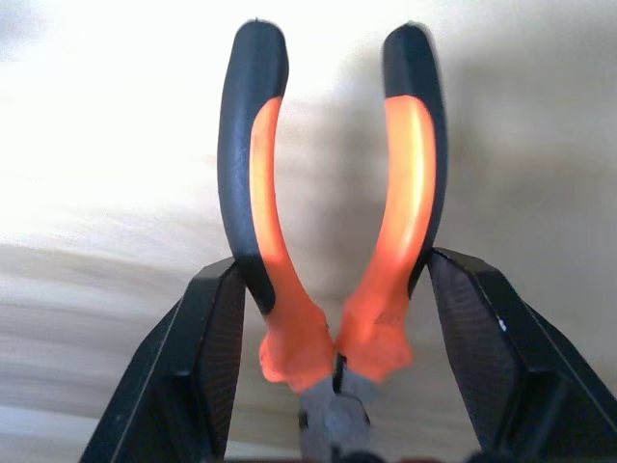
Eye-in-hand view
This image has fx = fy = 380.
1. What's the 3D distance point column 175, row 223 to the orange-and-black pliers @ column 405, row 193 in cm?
9.6
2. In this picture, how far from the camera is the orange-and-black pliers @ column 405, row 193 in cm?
8.7
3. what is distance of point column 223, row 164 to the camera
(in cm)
8.2
